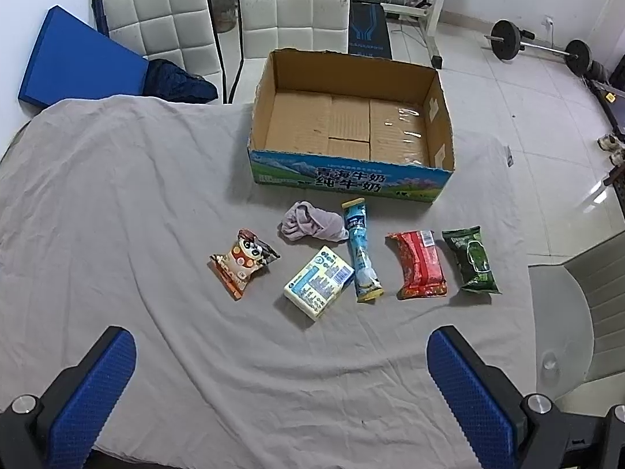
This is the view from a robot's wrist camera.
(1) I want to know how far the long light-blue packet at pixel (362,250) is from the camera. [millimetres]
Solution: Around 519 mm.
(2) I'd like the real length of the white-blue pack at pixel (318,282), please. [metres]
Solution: That's around 0.092 m.
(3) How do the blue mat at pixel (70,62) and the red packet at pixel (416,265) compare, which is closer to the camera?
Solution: The red packet, it seems.
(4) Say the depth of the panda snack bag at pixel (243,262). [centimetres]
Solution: Depth: 49.2 cm.
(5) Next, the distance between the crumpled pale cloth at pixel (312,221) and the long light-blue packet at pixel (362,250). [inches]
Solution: I get 3.4 in.
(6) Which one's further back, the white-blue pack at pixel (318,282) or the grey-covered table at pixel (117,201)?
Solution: the grey-covered table
